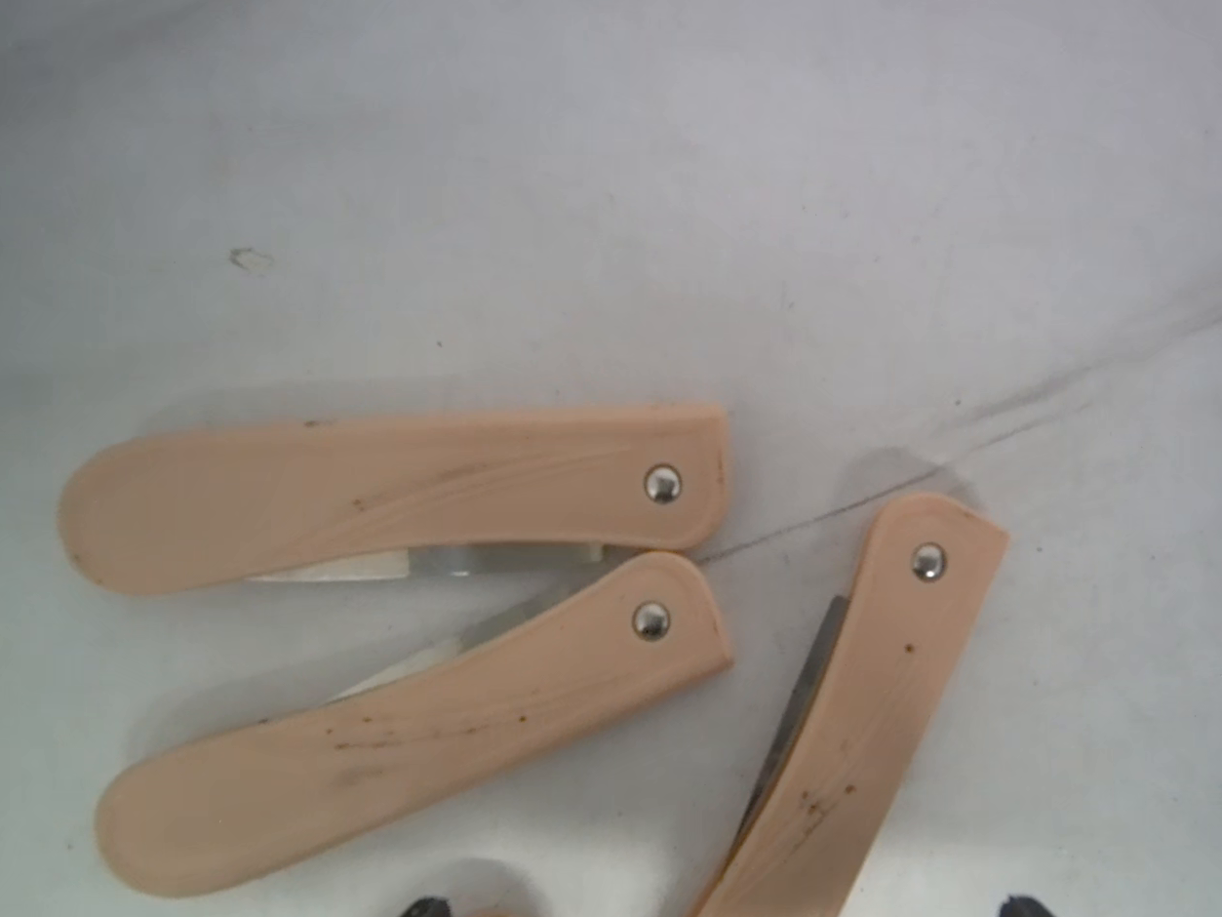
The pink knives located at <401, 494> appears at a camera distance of 10 cm.
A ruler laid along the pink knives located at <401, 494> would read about 10 cm.
